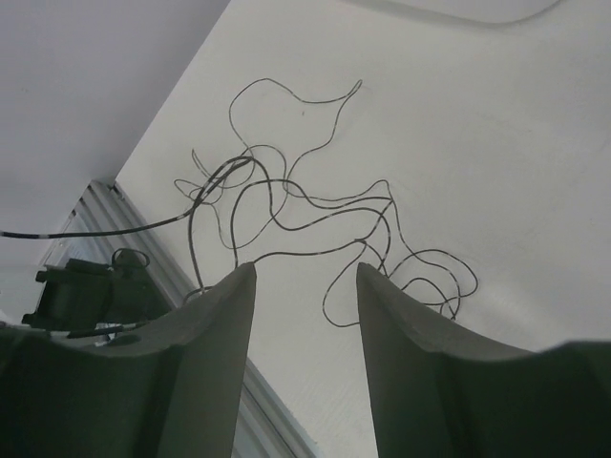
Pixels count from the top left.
deeper of point (295,175) and point (532,144) = point (295,175)
point (168,231) z distance from camera = 56.0 cm
measured distance point (68,280) to point (532,144) = 50.0 cm
point (68,280) depth value = 41.8 cm
closest between point (25,79) and point (559,232) = point (559,232)
point (518,239) range from camera = 32.0 cm
true distance point (559,232) to point (25,79) = 72.6 cm
